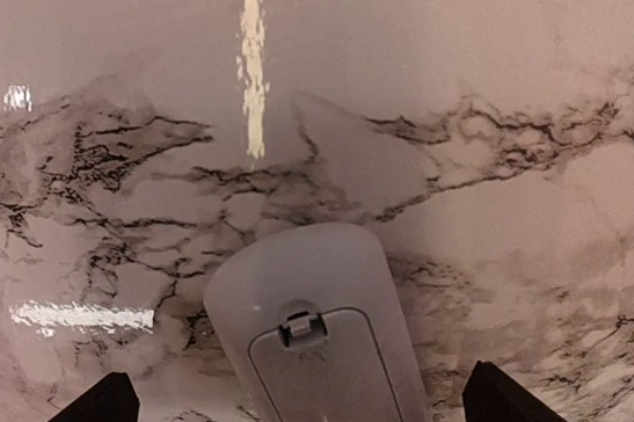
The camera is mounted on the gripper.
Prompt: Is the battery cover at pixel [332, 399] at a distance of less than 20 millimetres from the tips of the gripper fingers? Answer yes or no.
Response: Yes

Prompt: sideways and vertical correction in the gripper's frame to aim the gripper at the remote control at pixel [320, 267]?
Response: In gripper coordinates, pointing the fingers straight at the remote control at pixel [320, 267] calls for a shift of 0.004 metres to the right and 0.033 metres up.

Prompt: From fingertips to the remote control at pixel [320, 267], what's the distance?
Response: The straight-line distance between the gripper tips and the remote control at pixel [320, 267] is 0.035 metres.

